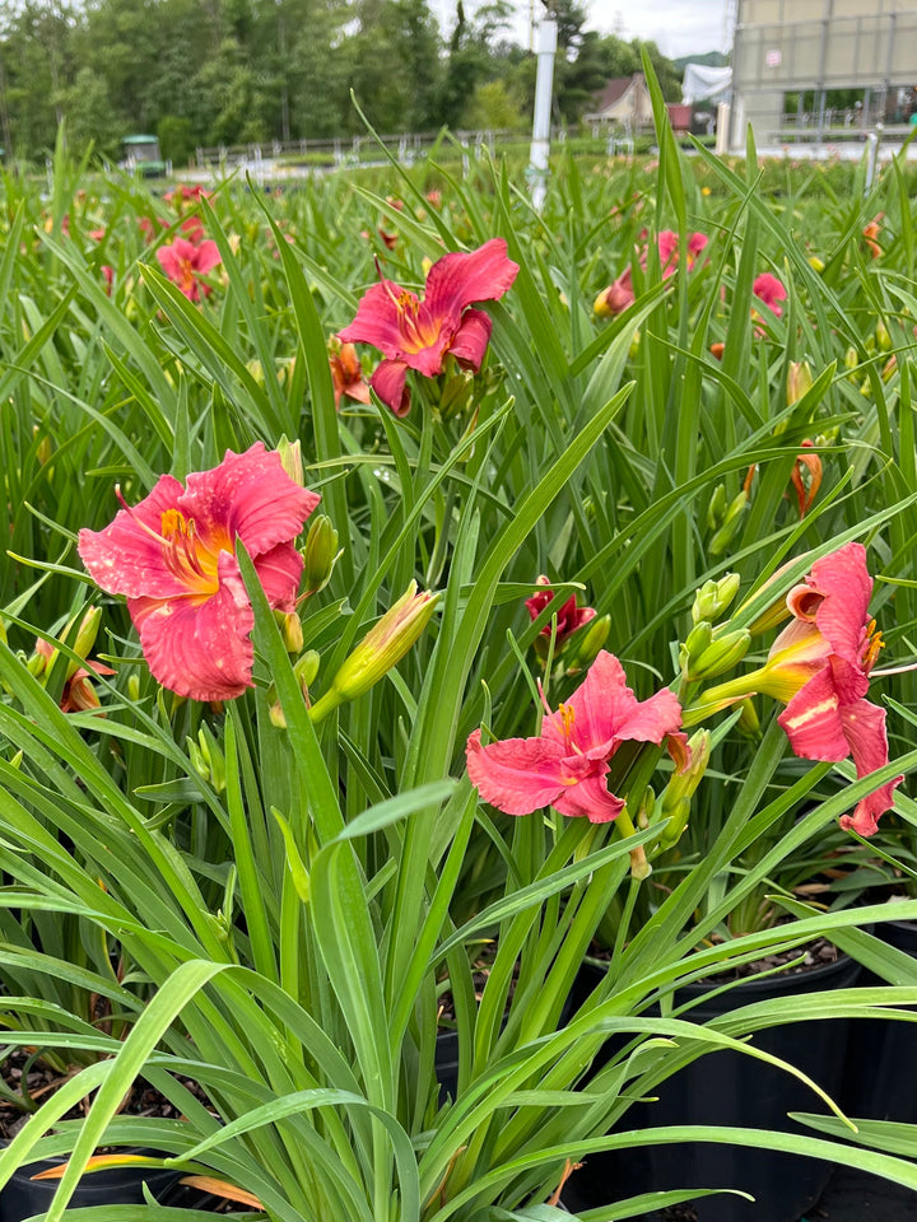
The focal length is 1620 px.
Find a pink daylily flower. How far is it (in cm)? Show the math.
Position in the image: (827, 677)
Opposite edges: (814, 563), (847, 825)
Size in the image = √((847 - 814)² + (825 - 563)²) = 264 px
Actual size ≈ 11.2 cm
Depth = focal length × actual size / size in the image = 1620 × 11.2 / 264 = 68.7 cm
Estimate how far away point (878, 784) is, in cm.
70.0
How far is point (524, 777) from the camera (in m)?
0.68
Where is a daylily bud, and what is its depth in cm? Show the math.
Position in the image: (380, 648)
Opposite edges: (316, 719), (429, 593)
Size in the image = √((429 - 316)² + (719 - 593)²) = 169 px
Actual size ≈ 7.2 cm
Depth = focal length × actual size / size in the image = 1620 × 7.2 / 169 = 69.0 cm
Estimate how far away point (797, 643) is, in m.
0.70
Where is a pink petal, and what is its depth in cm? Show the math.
Position in the image: (200, 639)
Opposite edges: (175, 691), (237, 565)
Size in the image = √((237 - 175)² + (691 - 565)²) = 140 px
Actual size ≈ 5.8 cm
Depth = focal length × actual size / size in the image = 1620 × 5.8 / 140 = 67.1 cm
